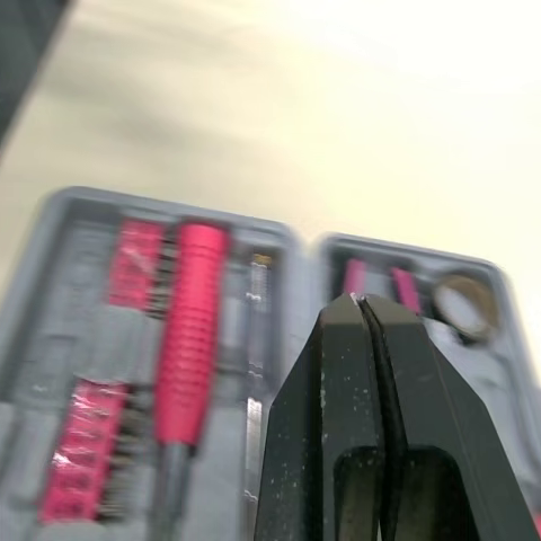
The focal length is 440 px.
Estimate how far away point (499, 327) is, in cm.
24.3
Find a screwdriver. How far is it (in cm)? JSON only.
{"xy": [186, 366], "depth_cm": 17.2}
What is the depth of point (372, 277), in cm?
23.3
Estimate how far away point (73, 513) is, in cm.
14.2
